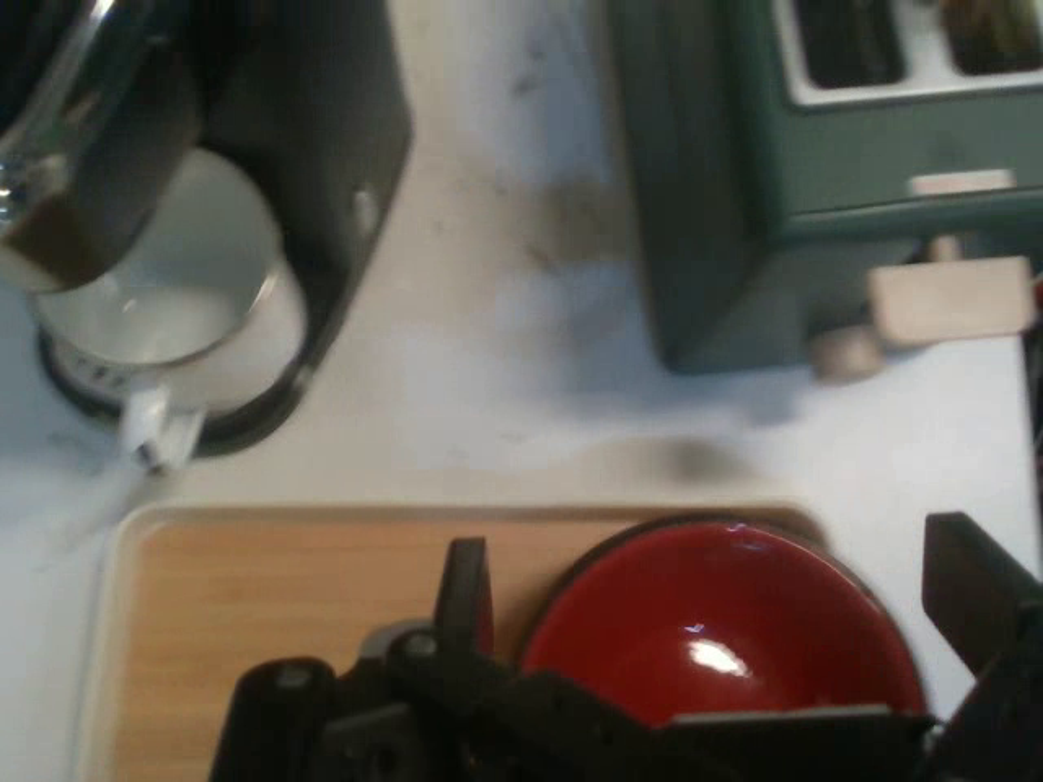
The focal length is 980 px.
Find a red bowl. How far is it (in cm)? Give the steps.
Pixel: (726, 626)
Opposite edges: (528, 628), (885, 610)
Size in the image = √((885 - 528)² + (628 - 610)²) = 357 px
Real size ≈ 13.4 cm
Depth = focal length × real size / size in the image = 980 × 13.4 / 357 = 36.8 cm
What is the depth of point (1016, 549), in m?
0.436
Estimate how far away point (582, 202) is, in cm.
46.8
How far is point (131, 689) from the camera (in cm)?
39.5
